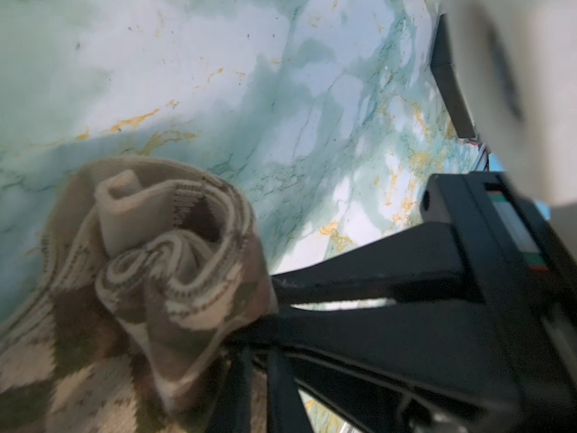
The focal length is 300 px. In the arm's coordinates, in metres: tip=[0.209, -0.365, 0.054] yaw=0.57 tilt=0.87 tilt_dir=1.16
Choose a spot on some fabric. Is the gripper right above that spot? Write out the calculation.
Fabric: pixel (72, 396)
Spot straight below the gripper: (181, 317)
Error right in the picture ≈ -0.042 m
Error up in the picture ≈ -0.004 m
Picture right, in the arm's axes = (cos(yaw), sin(yaw)) = (cos(0.57), sin(0.57)) = (0.842, 0.540)
Picture up, in the arm's axes = (-sin(yaw), cos(yaw)) = (-0.540, 0.842)
Move = error right · picture right + error up · picture up = -0.042 · (0.842, 0.540) + (-0.004) · (-0.540, 0.842) = (-0.033, -0.026) m
Goal = tip + move = (0.209, -0.365) + (-0.033, -0.026) = (0.176, -0.391) m
Length of the move = √((-0.033)² + (-0.026)²) = 0.042 m
Lined up (within 0.02 m)? 0.042 ≥ 0.02, so no
